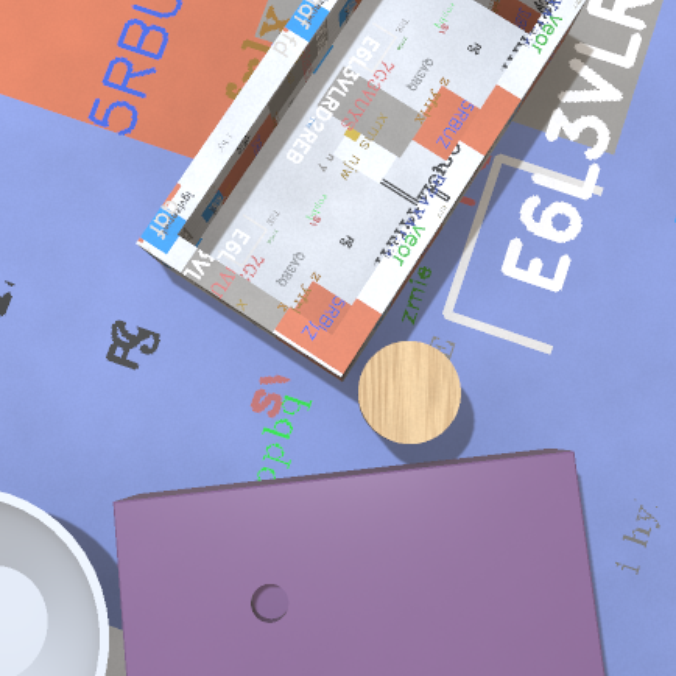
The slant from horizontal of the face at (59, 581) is 46 deg.
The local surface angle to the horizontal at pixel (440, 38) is 0 deg.
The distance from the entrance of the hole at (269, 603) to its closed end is 6 mm.
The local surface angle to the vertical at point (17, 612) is 90 deg.
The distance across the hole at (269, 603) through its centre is 10 mm.
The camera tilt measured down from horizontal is 85 deg.
